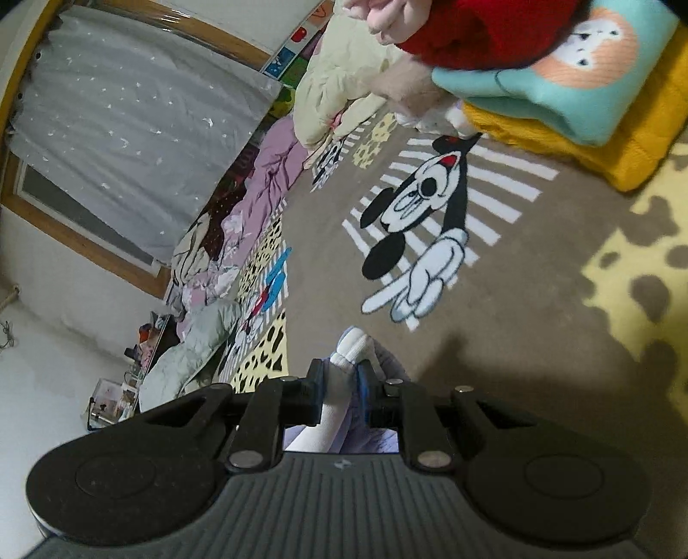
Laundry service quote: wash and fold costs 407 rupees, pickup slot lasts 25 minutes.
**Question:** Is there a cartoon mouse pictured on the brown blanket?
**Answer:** Yes, there is.

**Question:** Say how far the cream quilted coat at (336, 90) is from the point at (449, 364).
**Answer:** It's about 0.754 m.

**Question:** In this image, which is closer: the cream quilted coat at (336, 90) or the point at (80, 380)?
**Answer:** The cream quilted coat at (336, 90) is closest.

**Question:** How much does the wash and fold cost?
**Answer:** The wash and fold costs 407 rupees.

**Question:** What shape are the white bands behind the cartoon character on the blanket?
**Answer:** They are long, straight, narrow stripes.

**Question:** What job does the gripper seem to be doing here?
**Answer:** It seems to be picking up and sorting or folding laundry on a bed.

